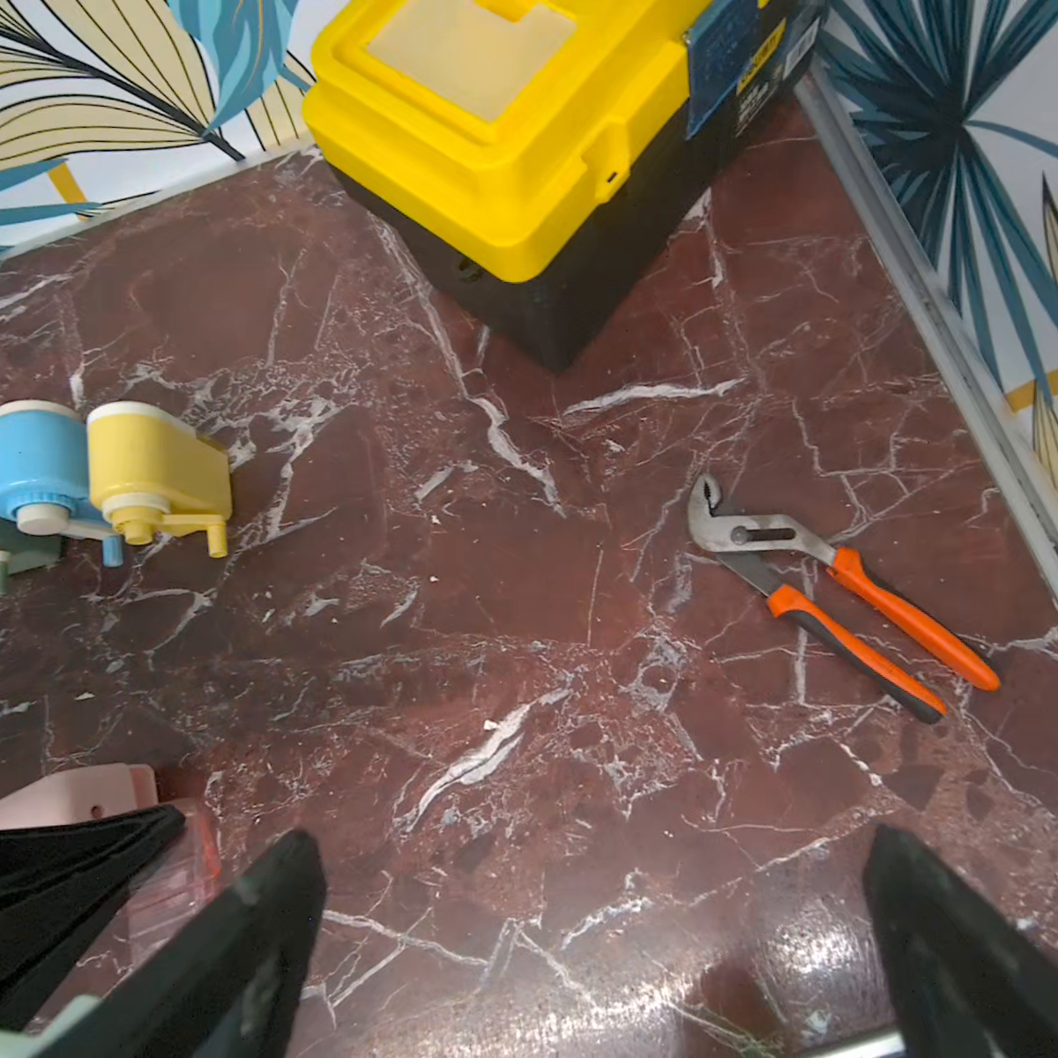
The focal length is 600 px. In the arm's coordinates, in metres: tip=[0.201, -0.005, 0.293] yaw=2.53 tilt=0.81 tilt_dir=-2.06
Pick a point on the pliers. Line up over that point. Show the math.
Pliers: pixel (765, 537)
Spot straight below the gripper: (651, 776)
Gap right in the picture ≈ 0.077 m
Gap up in the picture ≈ 0.134 m
Picture right, in the arm's axes = (cos(yaw), sin(yaw)) = (cos(2.53), sin(2.53)) = (-0.819, 0.574)
Picture up, in the arm's axes = (-sin(yaw), cos(yaw)) = (-0.574, -0.819)
Move = gap right × picture right + gap up × picture up = 0.077 × (-0.819, 0.574) + 0.134 × (-0.574, -0.819) = (-0.140, -0.066) m
Goal = tip + move = (0.201, -0.005) + (-0.140, -0.066) = (0.061, -0.071) m
Distance to move = √((-0.140)² + (-0.066)²) = 0.155 m
Lined up to begin with (within 0.02 m)? 0.155 ≥ 0.02, so no
